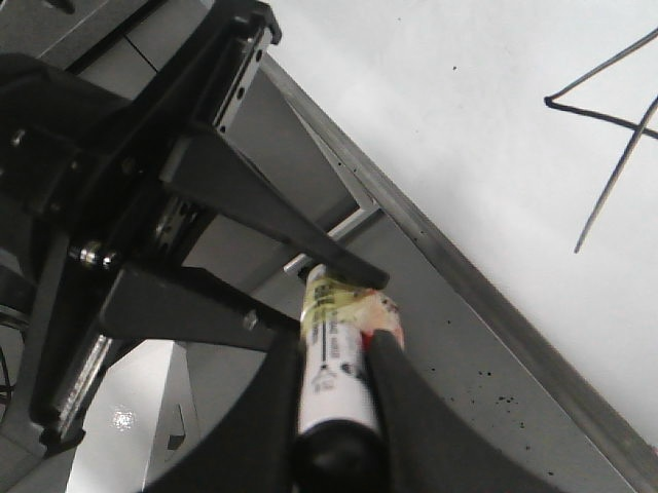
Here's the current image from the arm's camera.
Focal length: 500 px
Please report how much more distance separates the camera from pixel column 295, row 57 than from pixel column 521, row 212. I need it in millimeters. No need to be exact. 205 millimetres
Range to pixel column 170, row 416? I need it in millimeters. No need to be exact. 517 millimetres
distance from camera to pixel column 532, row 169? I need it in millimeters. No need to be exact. 244 millimetres
